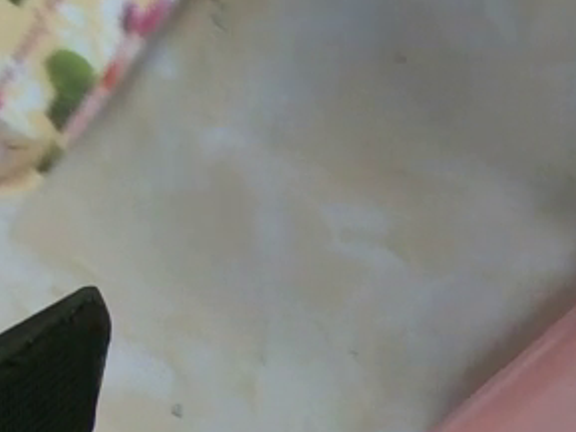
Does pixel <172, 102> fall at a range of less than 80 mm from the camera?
No
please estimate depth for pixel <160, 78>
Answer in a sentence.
Relative to the camera, pixel <160, 78> sits at a depth of 189 mm.
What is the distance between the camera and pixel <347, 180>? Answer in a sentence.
Pixel <347, 180> has a depth from the camera of 174 mm.
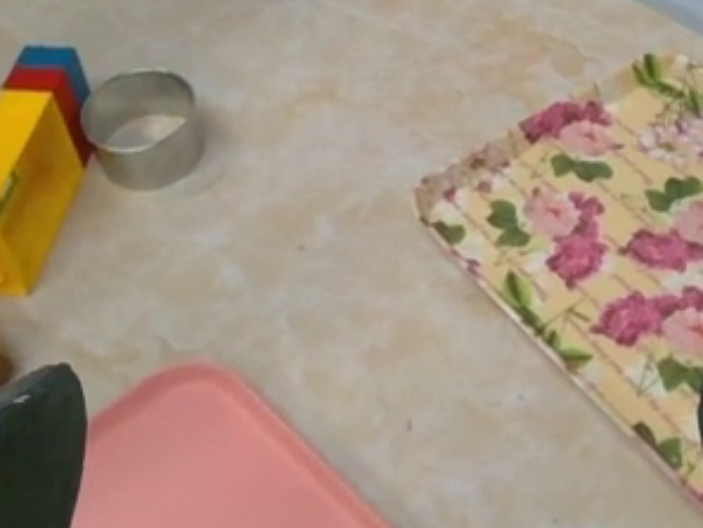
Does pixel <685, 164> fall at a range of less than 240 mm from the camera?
No
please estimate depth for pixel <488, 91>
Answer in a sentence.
Relative to the camera, pixel <488, 91> sits at a depth of 646 mm.
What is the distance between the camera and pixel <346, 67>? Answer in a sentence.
Pixel <346, 67> has a depth from the camera of 673 mm.
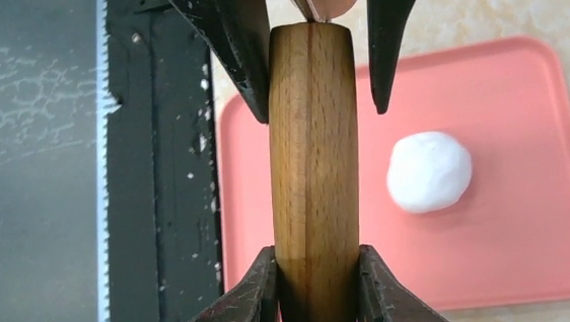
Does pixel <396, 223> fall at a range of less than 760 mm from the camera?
Yes
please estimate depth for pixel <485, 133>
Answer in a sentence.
Relative to the camera, pixel <485, 133> sits at a depth of 358 mm.
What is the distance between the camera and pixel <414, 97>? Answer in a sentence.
Pixel <414, 97> has a depth from the camera of 387 mm.
